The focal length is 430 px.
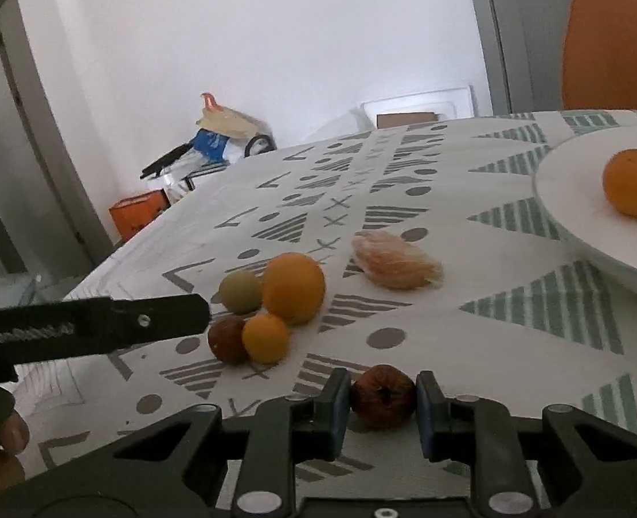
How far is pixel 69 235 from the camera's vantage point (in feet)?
8.399

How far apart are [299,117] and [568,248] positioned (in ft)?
5.825

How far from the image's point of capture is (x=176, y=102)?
6.738ft

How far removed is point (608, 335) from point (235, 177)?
1.557ft

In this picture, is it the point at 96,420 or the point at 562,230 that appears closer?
the point at 562,230

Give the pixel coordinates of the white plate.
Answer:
(563,219)

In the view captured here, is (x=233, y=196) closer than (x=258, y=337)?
No

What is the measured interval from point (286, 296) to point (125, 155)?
2564mm

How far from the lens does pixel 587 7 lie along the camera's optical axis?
0.500 meters

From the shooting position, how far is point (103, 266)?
16.90 inches

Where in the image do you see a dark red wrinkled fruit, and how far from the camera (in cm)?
[383,396], 12.5 cm

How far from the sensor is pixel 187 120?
2.090 metres

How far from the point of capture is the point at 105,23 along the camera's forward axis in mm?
1942

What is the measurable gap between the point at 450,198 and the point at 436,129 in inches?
7.60

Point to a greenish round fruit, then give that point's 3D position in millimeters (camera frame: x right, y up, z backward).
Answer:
[241, 292], at (-47, -20, -254)

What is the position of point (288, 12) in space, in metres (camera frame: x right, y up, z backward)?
(-0.161, 1.034, -1.595)

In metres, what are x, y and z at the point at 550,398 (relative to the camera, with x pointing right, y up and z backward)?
(0.086, -0.053, -0.138)

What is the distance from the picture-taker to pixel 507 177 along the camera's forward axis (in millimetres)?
295

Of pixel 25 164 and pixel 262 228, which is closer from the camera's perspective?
pixel 262 228

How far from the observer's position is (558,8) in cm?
117.0
